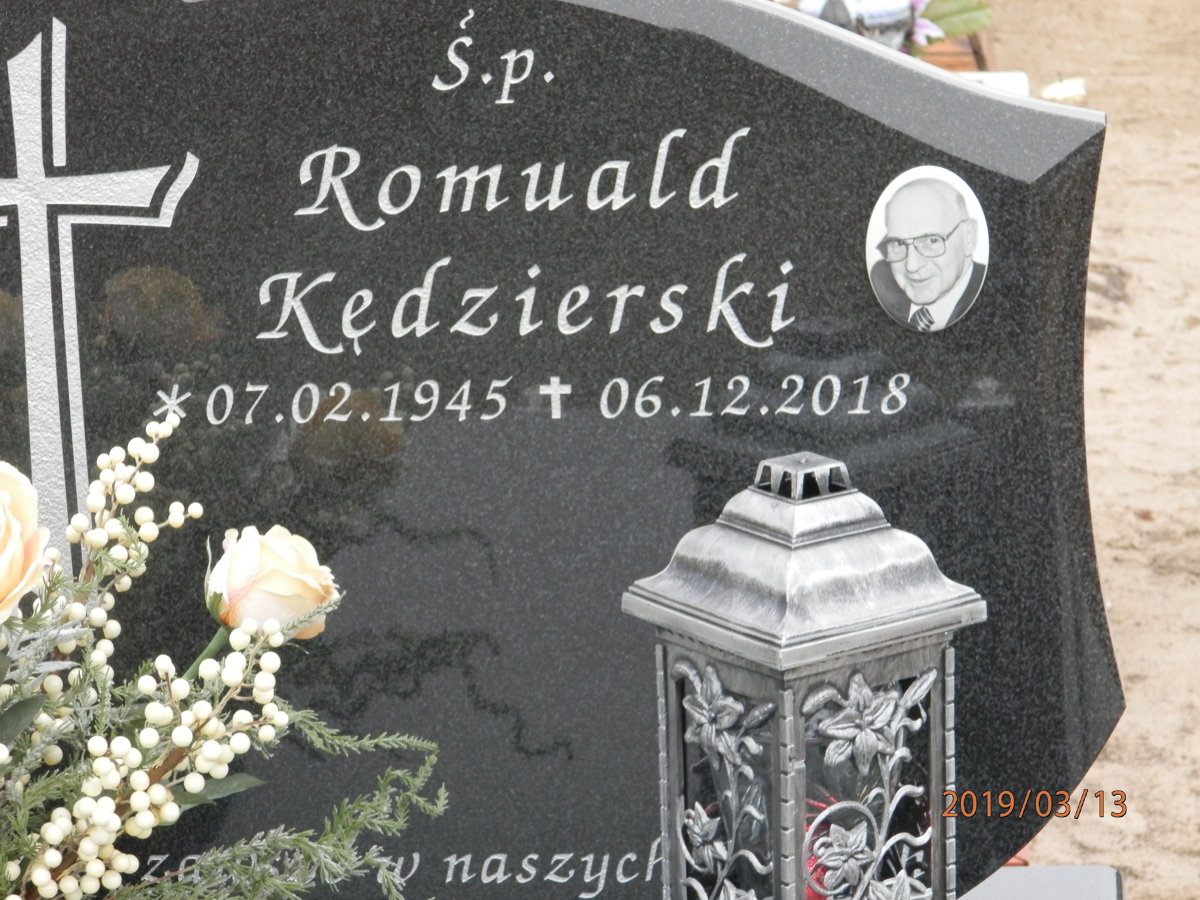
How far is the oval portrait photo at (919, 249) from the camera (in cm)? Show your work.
Edges: (927, 165), (927, 333)
Actual size ≈ 12.0 cm
Size in the image = 333 - 165 = 168 px
Focal length ≈ 4590 px
Depth = focal length * actual size / size in the image = 4590 * 12.0 / 168 = 327.9 cm
